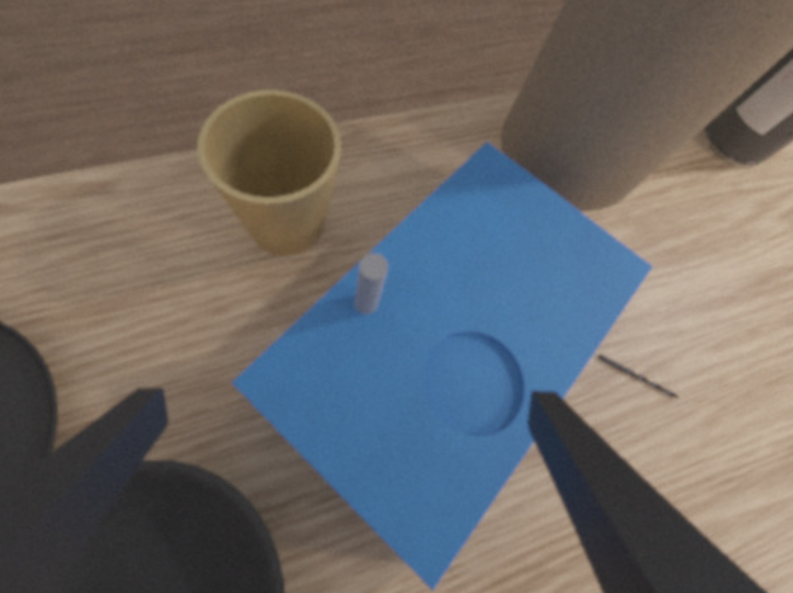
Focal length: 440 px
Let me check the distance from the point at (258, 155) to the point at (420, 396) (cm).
16
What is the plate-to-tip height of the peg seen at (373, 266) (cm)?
5
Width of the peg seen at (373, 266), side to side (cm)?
1
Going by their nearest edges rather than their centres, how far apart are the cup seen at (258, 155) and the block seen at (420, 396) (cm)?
3
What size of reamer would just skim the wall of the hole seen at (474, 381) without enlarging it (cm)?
5
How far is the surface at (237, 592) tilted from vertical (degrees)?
63
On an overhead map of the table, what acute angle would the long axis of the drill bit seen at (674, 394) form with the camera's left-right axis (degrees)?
28
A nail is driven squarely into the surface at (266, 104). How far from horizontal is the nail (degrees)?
8
